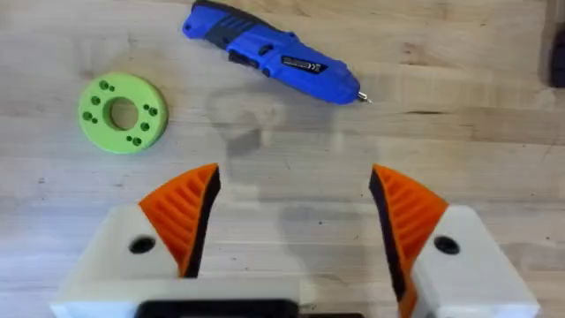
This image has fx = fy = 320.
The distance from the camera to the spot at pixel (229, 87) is 39 cm.
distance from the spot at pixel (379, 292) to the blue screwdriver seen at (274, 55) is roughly 35 cm
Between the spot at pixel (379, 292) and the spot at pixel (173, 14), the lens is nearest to the spot at pixel (173, 14).
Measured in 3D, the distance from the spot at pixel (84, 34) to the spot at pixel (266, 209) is 29 cm.
